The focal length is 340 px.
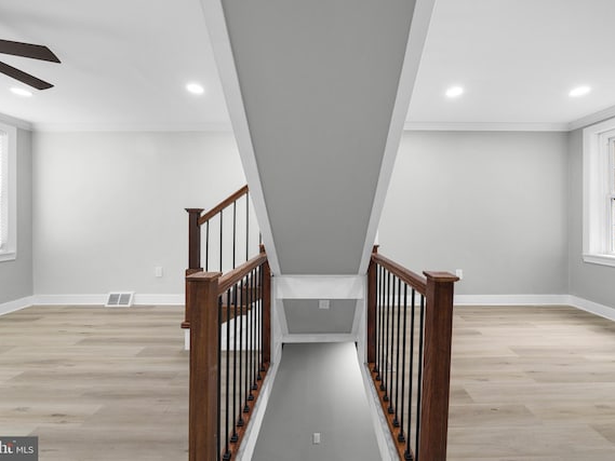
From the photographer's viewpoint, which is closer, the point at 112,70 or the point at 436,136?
the point at 112,70

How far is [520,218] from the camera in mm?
4417

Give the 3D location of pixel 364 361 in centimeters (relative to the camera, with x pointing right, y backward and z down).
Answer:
(46, -273, 105)

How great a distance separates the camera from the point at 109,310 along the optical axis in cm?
419

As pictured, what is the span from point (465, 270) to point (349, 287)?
8.21 ft

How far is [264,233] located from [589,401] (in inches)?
91.4

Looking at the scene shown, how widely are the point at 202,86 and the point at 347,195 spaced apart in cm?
207

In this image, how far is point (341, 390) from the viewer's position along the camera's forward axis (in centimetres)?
270

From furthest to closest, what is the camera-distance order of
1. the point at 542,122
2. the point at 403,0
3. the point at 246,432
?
the point at 542,122
the point at 246,432
the point at 403,0

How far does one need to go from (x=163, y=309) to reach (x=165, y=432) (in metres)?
2.65

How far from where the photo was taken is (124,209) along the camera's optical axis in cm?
446

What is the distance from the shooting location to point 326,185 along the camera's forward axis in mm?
1805

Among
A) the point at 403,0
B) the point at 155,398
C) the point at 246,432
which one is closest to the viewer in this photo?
the point at 403,0

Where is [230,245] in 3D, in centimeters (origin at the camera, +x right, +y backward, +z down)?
(-100, -443, 20)

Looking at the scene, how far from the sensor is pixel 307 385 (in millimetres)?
2736

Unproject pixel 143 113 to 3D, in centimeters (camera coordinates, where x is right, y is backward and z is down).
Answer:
(-191, -395, -136)

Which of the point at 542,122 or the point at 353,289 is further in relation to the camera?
the point at 542,122

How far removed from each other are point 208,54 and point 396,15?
182 cm

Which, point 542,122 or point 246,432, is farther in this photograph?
point 542,122

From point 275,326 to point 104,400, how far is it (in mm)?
1242

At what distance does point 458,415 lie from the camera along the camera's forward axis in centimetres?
199

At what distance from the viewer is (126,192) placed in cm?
446

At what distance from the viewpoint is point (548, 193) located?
14.4 ft
